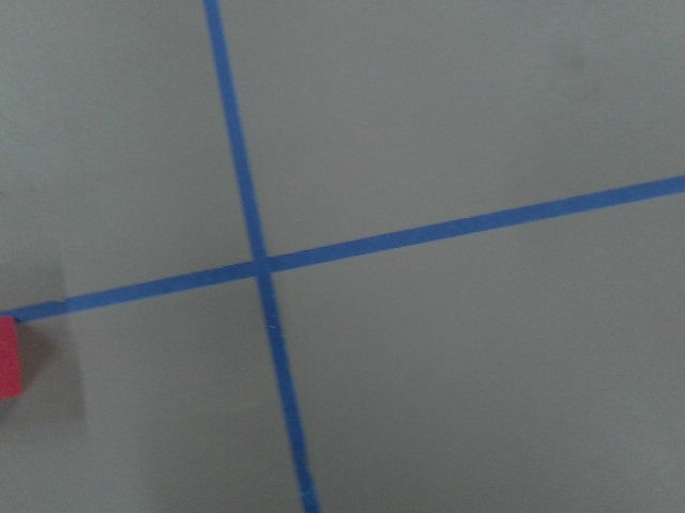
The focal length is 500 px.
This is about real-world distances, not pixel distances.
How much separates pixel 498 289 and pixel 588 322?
0.056 m

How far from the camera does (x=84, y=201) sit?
328 mm

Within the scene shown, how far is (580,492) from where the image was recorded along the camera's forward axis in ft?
0.939

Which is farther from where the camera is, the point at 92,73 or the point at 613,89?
the point at 92,73

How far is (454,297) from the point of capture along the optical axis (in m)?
0.302

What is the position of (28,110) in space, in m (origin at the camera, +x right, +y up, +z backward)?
(-0.214, 0.101, -0.338)

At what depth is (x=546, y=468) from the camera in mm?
289

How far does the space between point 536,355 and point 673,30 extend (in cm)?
22.2

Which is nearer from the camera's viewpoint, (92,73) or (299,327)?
(299,327)

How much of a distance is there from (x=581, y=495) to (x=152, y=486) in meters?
0.256

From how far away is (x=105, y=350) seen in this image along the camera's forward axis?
1.037 ft

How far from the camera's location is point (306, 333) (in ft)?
1.008

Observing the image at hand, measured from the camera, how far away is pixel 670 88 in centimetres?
30.6

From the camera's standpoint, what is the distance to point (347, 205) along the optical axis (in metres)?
0.314

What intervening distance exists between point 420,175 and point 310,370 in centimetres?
13.9

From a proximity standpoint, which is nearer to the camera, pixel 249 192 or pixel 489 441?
pixel 489 441

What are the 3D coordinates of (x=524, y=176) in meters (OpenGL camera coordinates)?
(0.113, 0.051, -0.307)

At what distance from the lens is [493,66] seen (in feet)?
1.035

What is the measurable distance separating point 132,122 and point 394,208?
7.23 inches

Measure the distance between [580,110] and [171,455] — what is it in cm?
33.1

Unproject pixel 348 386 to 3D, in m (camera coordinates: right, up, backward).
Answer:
(0.004, -0.078, -0.302)
